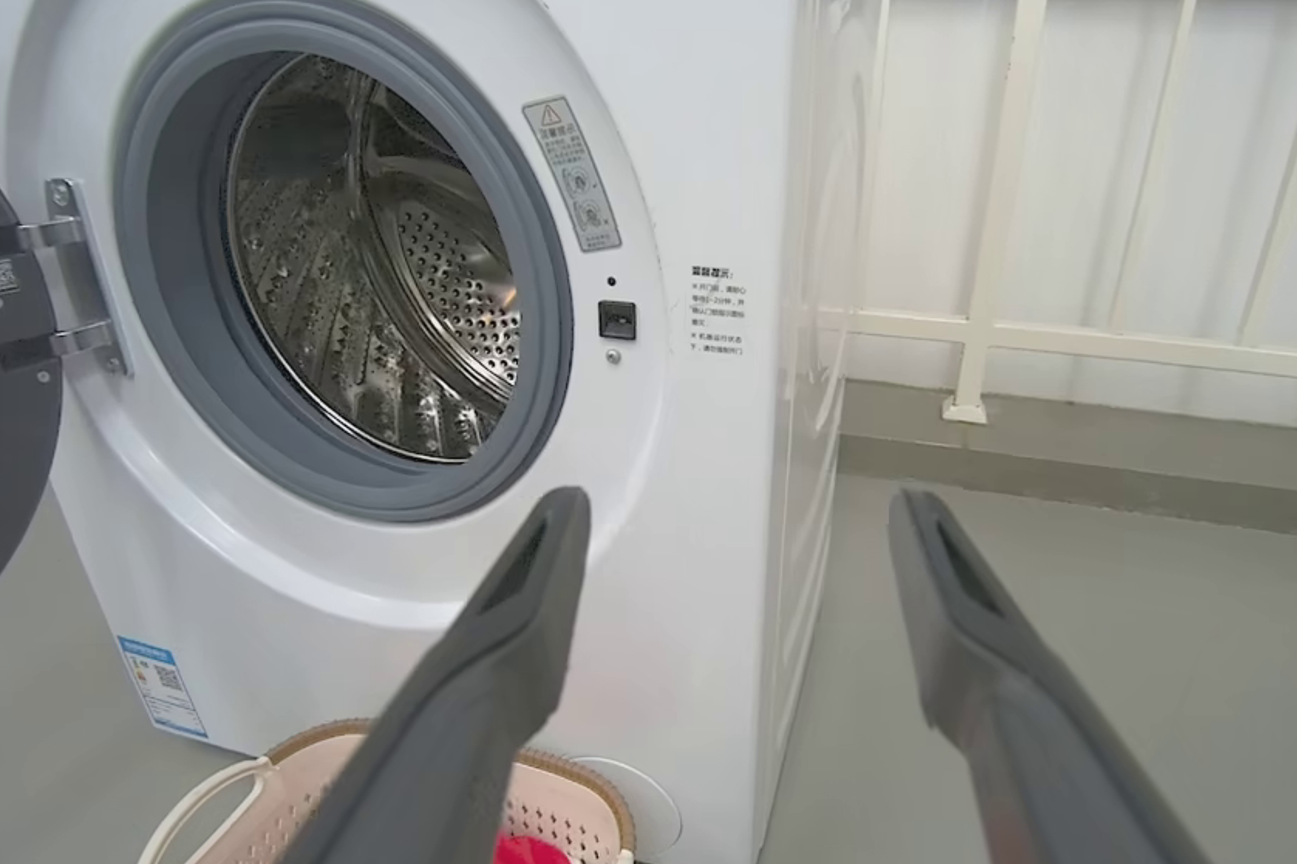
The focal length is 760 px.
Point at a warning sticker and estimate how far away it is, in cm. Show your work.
Pixel: (568, 153)
Opposite edges: (544, 100), (605, 247)
Span in the image = sqrt((605 - 544)^2 + (247 - 100)^2) = 159 px
Real span: about 8.1 cm
Distance from the camera = focal length * real span / span in the image = 760 * 8.1 / 159 = 38.7 cm
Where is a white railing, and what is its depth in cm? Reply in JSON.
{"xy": [980, 331], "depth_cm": 129.0}
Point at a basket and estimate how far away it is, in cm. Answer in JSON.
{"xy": [568, 810], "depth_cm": 55.3}
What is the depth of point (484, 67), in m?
0.397
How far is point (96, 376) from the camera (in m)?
0.558
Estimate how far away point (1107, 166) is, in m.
1.269
